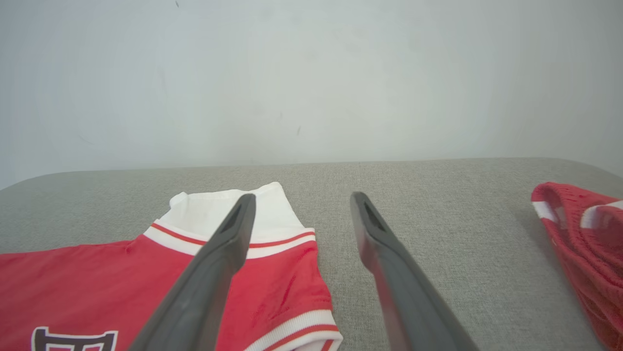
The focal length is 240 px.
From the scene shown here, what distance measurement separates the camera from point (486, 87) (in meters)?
0.380

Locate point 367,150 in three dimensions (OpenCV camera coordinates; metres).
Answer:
(0.111, -0.087, 0.470)

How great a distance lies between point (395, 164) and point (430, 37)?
215 mm

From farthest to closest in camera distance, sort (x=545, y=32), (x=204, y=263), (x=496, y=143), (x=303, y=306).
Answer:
(x=496, y=143), (x=545, y=32), (x=303, y=306), (x=204, y=263)

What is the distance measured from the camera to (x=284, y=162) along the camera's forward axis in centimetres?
51.3

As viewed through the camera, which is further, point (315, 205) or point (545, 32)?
point (545, 32)

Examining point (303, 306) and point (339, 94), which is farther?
point (339, 94)

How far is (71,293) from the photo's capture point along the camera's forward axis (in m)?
0.175

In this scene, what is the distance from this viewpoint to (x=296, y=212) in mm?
239

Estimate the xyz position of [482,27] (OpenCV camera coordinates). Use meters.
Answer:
(0.257, -0.250, 0.341)

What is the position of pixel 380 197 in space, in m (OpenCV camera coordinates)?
(0.072, 0.003, 0.249)

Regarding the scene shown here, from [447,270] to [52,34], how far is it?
78.8 cm

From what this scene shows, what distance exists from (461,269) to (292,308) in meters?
0.121

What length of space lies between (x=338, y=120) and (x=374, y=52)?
0.405ft

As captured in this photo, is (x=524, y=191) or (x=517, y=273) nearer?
(x=517, y=273)

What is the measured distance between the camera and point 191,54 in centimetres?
43.0

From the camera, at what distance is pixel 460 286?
0.156 meters

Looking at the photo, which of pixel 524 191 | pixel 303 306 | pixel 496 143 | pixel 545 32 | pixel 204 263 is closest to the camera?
pixel 204 263

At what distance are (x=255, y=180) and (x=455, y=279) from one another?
24.4cm

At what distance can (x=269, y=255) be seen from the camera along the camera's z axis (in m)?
0.184

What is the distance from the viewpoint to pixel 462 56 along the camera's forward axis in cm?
36.5

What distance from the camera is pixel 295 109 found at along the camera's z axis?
0.452 m

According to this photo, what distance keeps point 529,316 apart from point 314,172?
24.6 centimetres
